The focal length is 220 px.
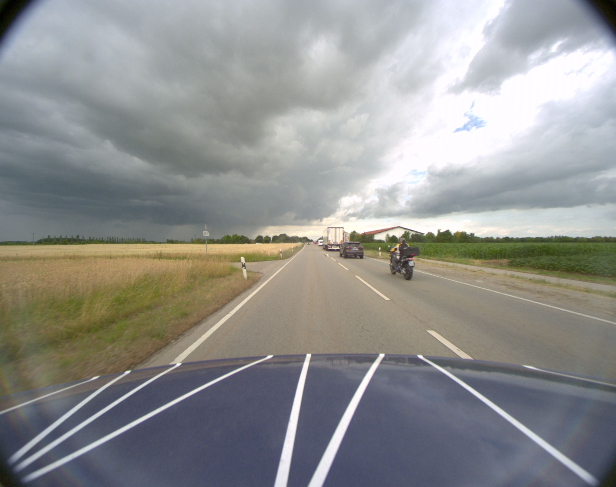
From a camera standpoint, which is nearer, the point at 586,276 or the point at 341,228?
the point at 586,276

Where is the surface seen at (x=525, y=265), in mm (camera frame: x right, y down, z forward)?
(13622, 1260, 13611)

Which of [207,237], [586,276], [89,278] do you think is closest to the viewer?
[89,278]

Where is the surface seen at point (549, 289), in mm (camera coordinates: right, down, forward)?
(8423, 1525, 7574)

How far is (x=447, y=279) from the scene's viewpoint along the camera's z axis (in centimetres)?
971

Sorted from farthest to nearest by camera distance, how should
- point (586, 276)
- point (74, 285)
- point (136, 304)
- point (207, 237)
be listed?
1. point (207, 237)
2. point (586, 276)
3. point (74, 285)
4. point (136, 304)

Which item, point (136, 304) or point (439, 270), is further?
point (439, 270)

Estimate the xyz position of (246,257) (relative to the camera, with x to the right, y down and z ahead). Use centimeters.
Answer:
(-563, 103, 1945)

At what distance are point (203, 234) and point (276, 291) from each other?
1385cm

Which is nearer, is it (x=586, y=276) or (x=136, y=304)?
(x=136, y=304)

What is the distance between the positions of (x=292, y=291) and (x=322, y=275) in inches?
144

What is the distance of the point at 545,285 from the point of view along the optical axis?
26.6ft

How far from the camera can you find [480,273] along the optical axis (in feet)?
38.2

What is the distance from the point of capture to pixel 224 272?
9970 mm

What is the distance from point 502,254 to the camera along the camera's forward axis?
2017 centimetres

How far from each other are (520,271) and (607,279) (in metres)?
3.25

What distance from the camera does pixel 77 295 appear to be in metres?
6.51

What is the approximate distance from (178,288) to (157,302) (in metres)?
1.14

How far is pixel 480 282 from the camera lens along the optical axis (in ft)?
28.2

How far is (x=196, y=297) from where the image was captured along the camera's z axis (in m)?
6.65

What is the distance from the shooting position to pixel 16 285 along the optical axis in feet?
22.7

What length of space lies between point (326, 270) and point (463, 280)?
653 cm

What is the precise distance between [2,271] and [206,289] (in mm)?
10980
